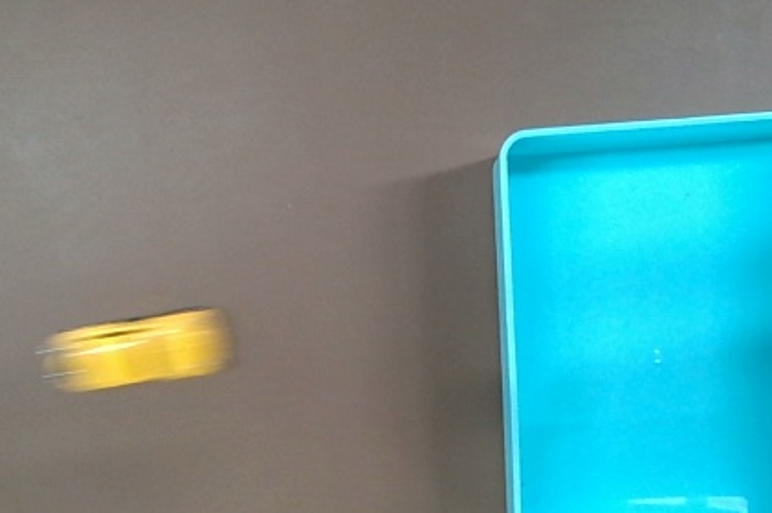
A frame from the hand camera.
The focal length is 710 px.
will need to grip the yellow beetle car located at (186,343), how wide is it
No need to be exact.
5 centimetres
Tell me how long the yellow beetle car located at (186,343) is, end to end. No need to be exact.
14 centimetres
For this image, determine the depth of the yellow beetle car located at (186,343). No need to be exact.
52 centimetres
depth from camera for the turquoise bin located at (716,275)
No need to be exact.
50 centimetres
